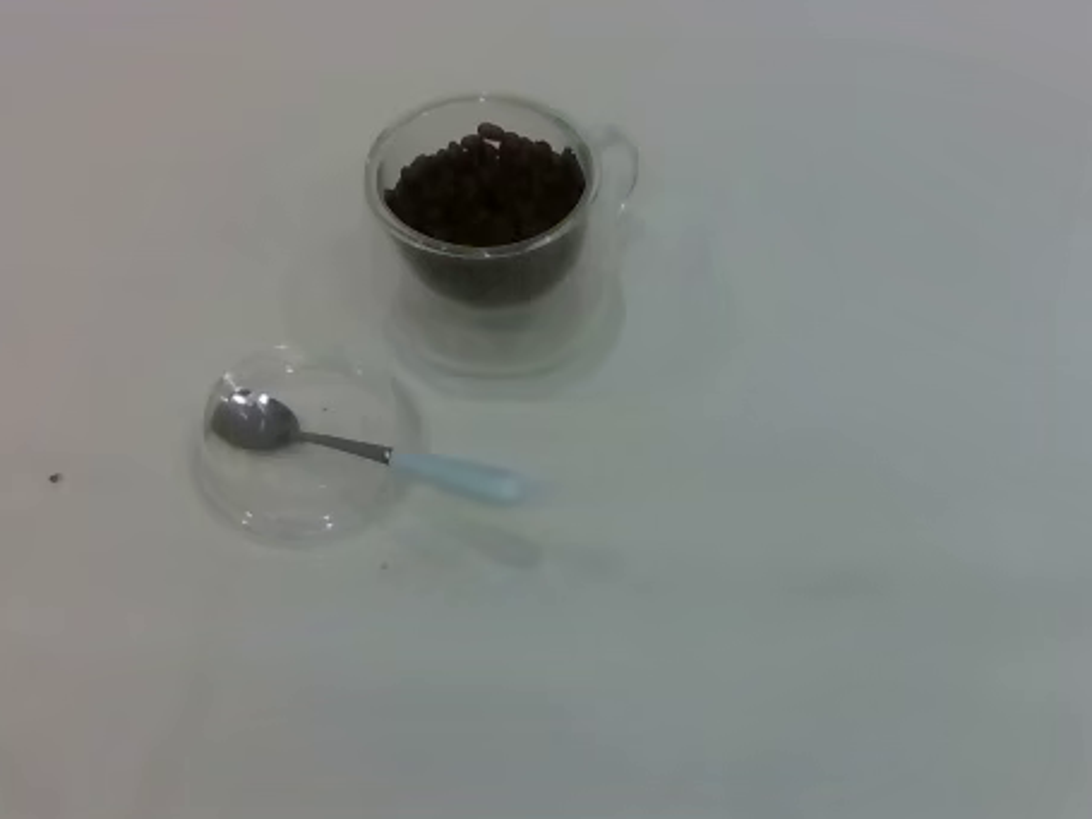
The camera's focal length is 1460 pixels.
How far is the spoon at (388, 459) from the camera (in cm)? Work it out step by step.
True size ≈ 12.6 cm
Edge pixels: (215, 410), (522, 498)
Size in the image = √((522 - 215)² + (498 - 410)²) = 319 px
Depth = focal length · true size / size in the image = 1460 · 12.6 / 319 = 57.7 cm
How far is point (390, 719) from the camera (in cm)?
50.9
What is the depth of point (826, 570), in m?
0.547
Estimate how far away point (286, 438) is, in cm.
56.8
